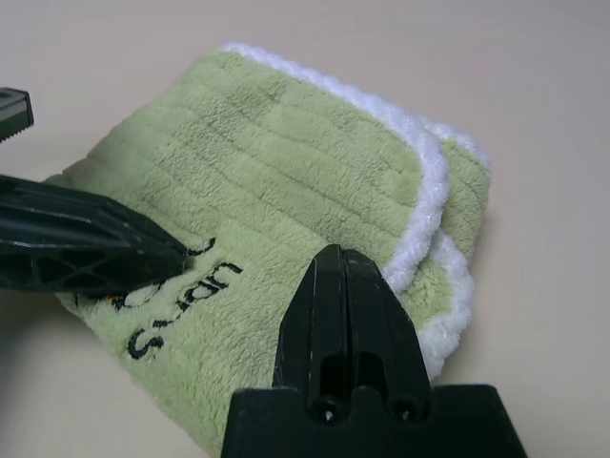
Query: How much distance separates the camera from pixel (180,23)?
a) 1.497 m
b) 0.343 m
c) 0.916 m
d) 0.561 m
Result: b) 0.343 m
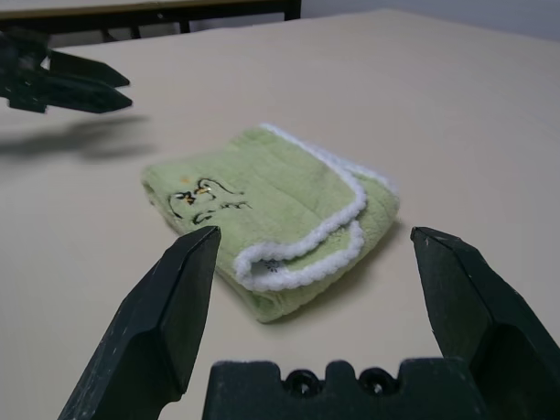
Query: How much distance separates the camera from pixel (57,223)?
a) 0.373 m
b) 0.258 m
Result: b) 0.258 m
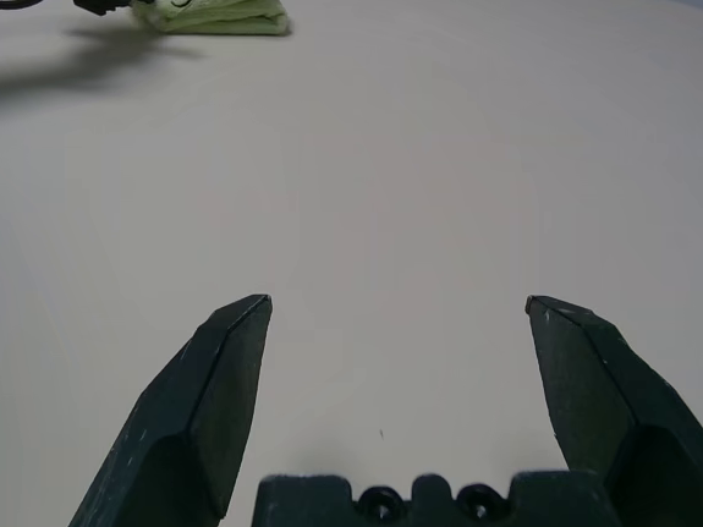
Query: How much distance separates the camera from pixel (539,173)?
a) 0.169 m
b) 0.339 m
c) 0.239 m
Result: b) 0.339 m
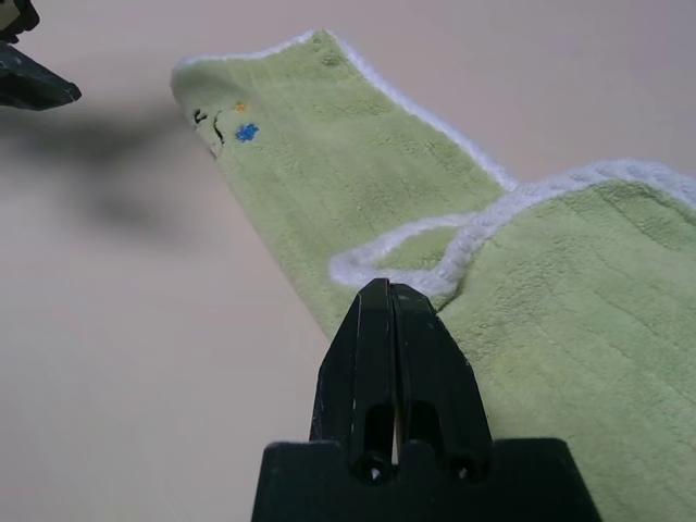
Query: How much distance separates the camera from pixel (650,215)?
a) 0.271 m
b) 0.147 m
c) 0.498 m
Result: b) 0.147 m
